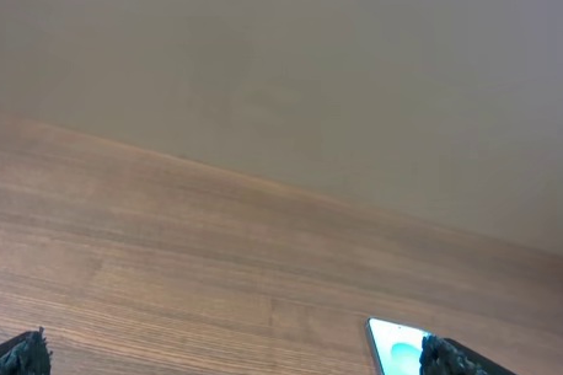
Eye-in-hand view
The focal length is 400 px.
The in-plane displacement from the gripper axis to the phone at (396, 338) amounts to 14.7 centimeters right and 20.2 centimeters down.
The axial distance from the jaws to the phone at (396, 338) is 21.9 centimeters.
